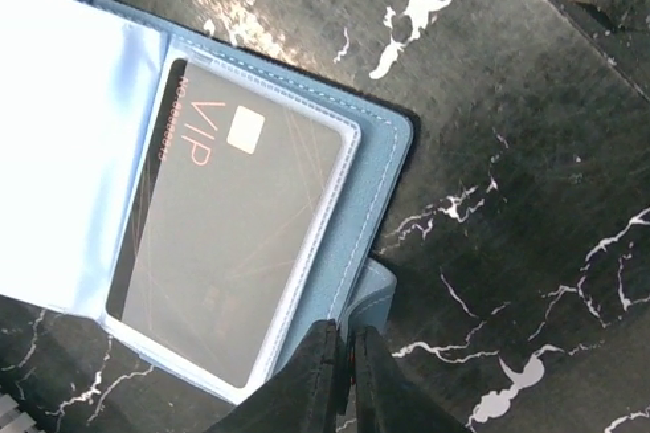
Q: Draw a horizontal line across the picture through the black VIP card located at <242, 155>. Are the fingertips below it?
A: Yes.
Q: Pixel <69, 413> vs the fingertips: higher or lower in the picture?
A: In the picture, pixel <69, 413> appears lower than the fingertips.
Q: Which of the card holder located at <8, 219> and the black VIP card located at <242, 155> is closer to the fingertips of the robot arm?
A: Out of the card holder located at <8, 219> and the black VIP card, the TCP is closer to the black VIP card.
